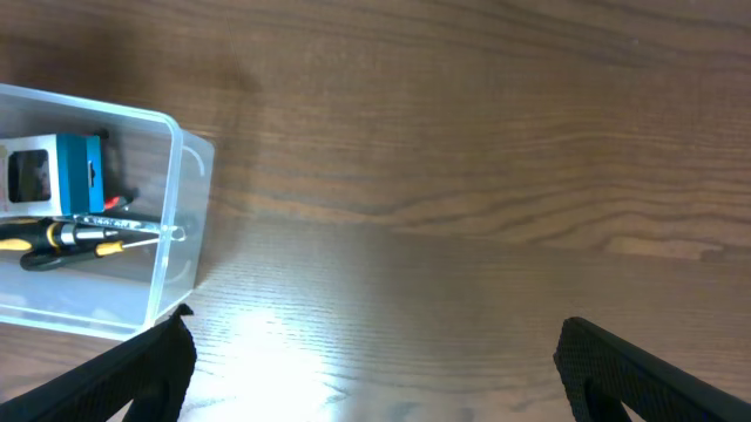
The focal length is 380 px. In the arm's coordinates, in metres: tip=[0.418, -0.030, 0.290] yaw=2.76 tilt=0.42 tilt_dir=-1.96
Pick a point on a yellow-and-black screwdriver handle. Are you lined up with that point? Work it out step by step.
Yellow-and-black screwdriver handle: at (27, 235)
Spot straight below the gripper: (371, 242)
Offset right in the picture ≈ -0.332 m
Offset up in the picture ≈ 0.006 m
Picture right, in the arm's axes = (cos(yaw), sin(yaw)) = (cos(2.76), sin(2.76)) = (-0.928, 0.372)
Picture up, in the arm's axes = (-sin(yaw), cos(yaw)) = (-0.372, -0.928)
Move = offset right × picture right + offset up × picture up = -0.332 × (-0.928, 0.372) + 0.006 × (-0.372, -0.928) = (0.306, -0.129) m
Target = tip + move = (0.418, -0.030) + (0.306, -0.129) = (0.724, -0.159) m
Length of the move = √(0.306² + (-0.129)²) = 0.332 m
Lined up (within 0.02 m)? 0.332 ≥ 0.02, so no
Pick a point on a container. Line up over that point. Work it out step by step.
Container: at (102, 298)
Spot straight below the gripper: (371, 242)
Offset right in the picture ≈ -0.285 m
Offset up in the picture ≈ -0.063 m
Picture right, in the arm's axes = (cos(yaw), sin(yaw)) = (cos(2.76), sin(2.76)) = (-0.928, 0.372)
Picture up, in the arm's axes = (-sin(yaw), cos(yaw)) = (-0.372, -0.928)
Move = offset right × picture right + offset up × picture up = -0.285 × (-0.928, 0.372) + (-0.063) × (-0.372, -0.928) = (0.288, -0.048) m
Target = tip + move = (0.418, -0.030) + (0.288, -0.048) = (0.706, -0.078) m
Length of the move = √(0.288² + (-0.048)²) = 0.292 m
Lined up already (within 0.02 m)? 0.292 ≥ 0.02, so no
